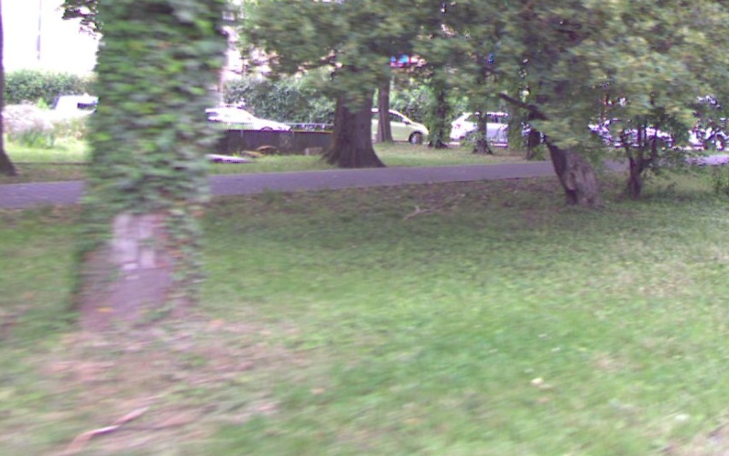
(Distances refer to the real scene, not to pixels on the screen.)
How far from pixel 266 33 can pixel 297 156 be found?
12.9 meters

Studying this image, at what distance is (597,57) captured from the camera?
721 centimetres

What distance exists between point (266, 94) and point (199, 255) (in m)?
1.85

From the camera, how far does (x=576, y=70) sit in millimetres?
7607

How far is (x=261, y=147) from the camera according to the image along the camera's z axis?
2371 cm

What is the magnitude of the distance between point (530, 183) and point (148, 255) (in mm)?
9932

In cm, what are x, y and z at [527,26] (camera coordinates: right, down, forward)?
(150, -178, 821)

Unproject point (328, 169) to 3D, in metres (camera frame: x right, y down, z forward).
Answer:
(-0.69, -1.10, 17.71)

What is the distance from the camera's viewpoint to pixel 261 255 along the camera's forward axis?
8.72m

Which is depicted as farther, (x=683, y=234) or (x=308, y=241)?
(x=683, y=234)

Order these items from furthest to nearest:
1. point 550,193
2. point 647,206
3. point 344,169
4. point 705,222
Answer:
point 344,169 → point 550,193 → point 647,206 → point 705,222

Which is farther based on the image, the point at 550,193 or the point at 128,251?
the point at 550,193

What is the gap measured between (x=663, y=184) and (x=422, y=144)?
14.0m

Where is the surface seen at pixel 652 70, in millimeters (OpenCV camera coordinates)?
(2271, -1189, 7092)

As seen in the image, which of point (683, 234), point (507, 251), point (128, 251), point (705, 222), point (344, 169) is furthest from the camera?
point (344, 169)

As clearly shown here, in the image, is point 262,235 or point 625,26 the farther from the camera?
point 262,235

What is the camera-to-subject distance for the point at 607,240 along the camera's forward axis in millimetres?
10113

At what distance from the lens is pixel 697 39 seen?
7.46 m

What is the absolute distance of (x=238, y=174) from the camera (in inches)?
643

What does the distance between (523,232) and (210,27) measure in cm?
633

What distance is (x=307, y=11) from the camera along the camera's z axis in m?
7.99

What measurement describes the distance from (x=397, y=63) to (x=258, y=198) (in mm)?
5675

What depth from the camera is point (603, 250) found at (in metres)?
9.31
